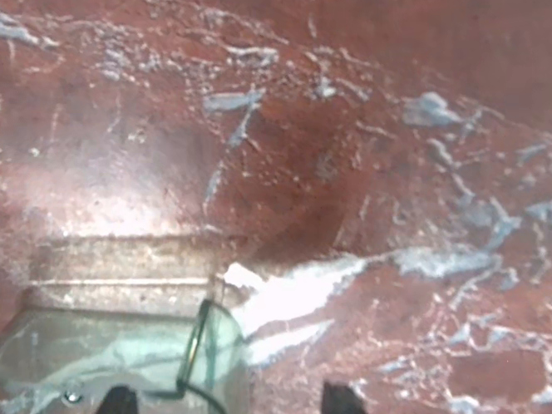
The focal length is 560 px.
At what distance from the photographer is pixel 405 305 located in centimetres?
13.8

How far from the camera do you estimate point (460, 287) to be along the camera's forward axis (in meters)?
0.136

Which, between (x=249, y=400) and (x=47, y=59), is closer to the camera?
(x=47, y=59)

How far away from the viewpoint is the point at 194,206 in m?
0.129

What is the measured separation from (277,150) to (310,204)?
1.4cm

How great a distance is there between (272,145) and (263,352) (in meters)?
0.049

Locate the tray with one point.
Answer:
[100,383]

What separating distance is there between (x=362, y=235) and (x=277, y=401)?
46 mm

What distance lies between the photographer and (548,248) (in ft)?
0.433

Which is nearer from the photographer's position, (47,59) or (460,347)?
(47,59)

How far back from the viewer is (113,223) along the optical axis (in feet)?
0.428

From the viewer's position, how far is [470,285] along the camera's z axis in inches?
5.34

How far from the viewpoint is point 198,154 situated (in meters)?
0.124

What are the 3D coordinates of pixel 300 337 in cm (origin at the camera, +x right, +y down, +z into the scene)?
(0.5, 2.7, 14.1)

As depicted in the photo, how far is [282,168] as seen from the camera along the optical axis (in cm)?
12.5

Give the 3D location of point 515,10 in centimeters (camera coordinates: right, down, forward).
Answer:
(4.8, -3.7, 11.2)

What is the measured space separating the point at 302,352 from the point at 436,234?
41mm
